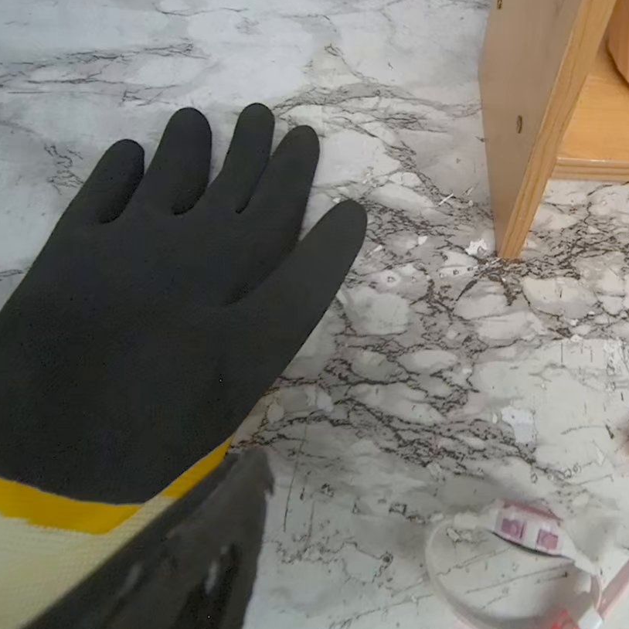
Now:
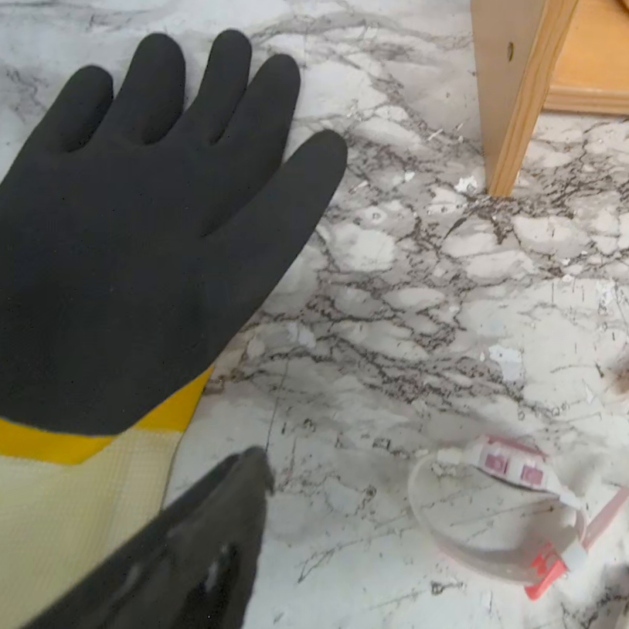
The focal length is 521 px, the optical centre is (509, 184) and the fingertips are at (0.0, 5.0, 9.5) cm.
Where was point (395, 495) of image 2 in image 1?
[412, 562]
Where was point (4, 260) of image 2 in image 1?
[39, 329]
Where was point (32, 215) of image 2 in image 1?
[67, 284]
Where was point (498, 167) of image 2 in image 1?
[508, 231]
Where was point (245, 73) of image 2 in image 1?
[268, 143]
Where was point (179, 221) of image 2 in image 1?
[207, 289]
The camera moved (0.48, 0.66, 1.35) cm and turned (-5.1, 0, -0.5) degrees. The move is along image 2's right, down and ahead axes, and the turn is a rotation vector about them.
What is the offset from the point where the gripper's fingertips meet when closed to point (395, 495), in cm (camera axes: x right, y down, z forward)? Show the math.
In image 1: (412, 562)
Lens distortion: small
With the camera's turn undone = (412, 562) rotated by (5.1, 0, 0.5) degrees = (415, 495)
Shift in x = 415 - 395 = 20 px
Pixels from centre = 415 - 509 = -94 px
Depth = (focal length · move right - pixels from centre · move ahead) / shift = (521 · 0.48 - (-94) · 1.35) / 20 = (250.08 - (-126.9)) / 20 = 376.98 / 20 = 18.8 cm
Right of the camera ≈ -4.2 cm
Down from the camera ≈ 10.5 cm
Offset = (right, down, depth) - fingertips = (-4.2, 10.5, 18.8) - (0.0, 5.0, 9.5) = (-4.2, 5.5, 9.3) cm
Between the fingers? no
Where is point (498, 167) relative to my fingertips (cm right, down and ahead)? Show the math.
In image 1: (508, 231)
Lens distortion: small, but non-square pixels can throw off triangulation
Depth by eye ≈ 25.6 cm
Right of the camera = (x - centre x) · depth / focal length = (498 - 509) · 25.6 / 521 = -0.5 cm
Down from the camera = (y - centre y) · depth / focal length = (167 - 184) · 25.6 / 521 = -0.8 cm
Offset = (right, down, depth) - fingertips = (-0.5, -0.8, 25.6) - (0.0, 5.0, 9.5) = (-0.5, -5.8, 16.1) cm
Between the fingers? no
